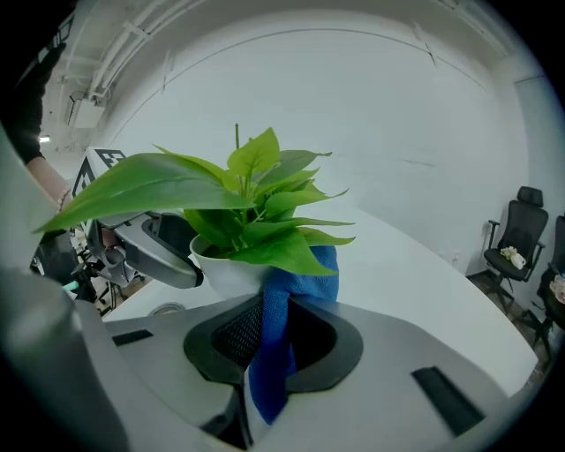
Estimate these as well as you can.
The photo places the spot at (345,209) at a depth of 68 cm.
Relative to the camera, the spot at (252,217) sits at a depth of 12 cm.
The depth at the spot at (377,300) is 17 cm.
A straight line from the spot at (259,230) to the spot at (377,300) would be 22 cm long.
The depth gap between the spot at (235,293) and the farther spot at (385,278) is 10 cm.
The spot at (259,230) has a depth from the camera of 11 cm.
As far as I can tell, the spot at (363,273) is 24 cm from the camera.
